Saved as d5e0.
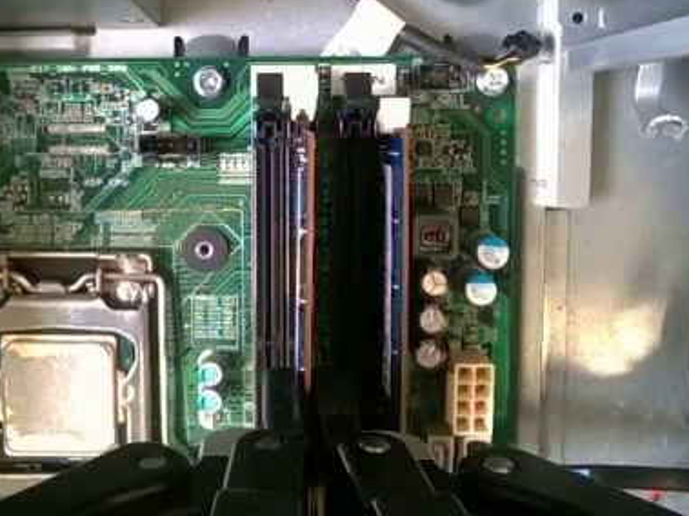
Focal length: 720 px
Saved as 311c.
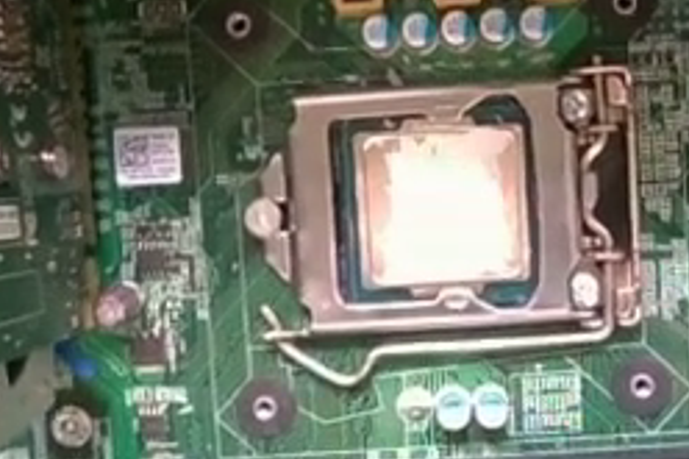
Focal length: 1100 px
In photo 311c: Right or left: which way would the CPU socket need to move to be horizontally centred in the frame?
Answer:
left
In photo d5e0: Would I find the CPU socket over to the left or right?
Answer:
left
